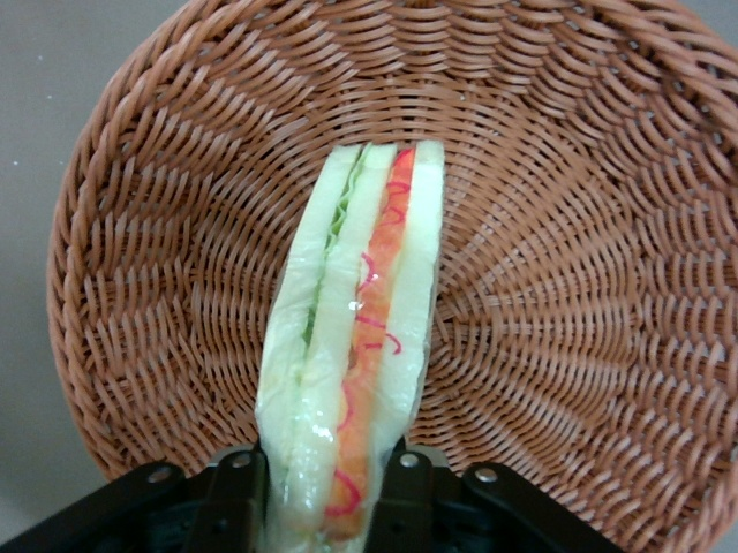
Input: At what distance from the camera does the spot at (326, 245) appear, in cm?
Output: 15
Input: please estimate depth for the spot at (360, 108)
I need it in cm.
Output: 20
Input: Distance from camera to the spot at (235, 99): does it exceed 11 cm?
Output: yes
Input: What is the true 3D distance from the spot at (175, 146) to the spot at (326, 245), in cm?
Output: 9
